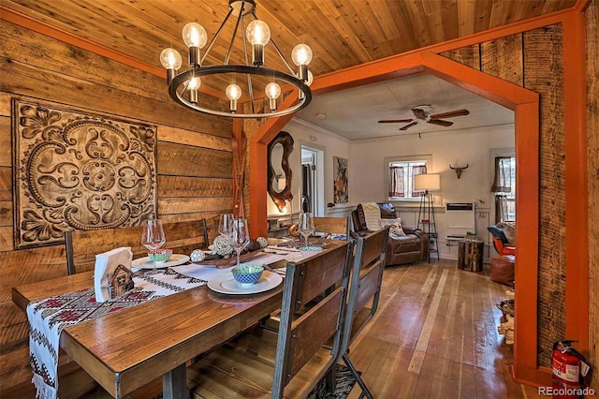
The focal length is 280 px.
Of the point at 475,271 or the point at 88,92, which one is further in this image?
the point at 475,271

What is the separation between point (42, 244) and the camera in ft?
5.93

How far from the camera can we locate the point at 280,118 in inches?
110

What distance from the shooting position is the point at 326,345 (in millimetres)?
1348

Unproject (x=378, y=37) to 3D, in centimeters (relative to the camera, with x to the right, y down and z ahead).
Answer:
(56, -114, 198)

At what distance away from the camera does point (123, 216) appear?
2223 millimetres

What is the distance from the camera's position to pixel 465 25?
1.85 metres

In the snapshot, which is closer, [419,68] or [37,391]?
[37,391]

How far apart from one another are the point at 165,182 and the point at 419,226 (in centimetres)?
455

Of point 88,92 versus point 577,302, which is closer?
point 577,302

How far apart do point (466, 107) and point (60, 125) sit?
426 cm

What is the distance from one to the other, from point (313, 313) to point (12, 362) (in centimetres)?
198

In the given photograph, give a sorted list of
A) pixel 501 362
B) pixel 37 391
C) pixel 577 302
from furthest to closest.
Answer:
pixel 501 362 > pixel 577 302 > pixel 37 391

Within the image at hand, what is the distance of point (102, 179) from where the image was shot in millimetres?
2092

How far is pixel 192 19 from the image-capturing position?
1772mm

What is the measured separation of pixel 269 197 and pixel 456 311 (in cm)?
249

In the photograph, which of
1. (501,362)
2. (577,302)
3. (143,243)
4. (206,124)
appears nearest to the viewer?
(143,243)

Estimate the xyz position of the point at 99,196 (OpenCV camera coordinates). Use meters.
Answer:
(-1.48, -0.02, 2.08)

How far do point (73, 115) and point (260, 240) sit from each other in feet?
5.06

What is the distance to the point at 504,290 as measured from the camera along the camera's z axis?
343 cm

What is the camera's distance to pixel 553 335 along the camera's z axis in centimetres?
174

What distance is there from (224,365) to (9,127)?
185 centimetres

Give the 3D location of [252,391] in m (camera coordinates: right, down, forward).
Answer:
(-0.17, 0.70, 1.02)
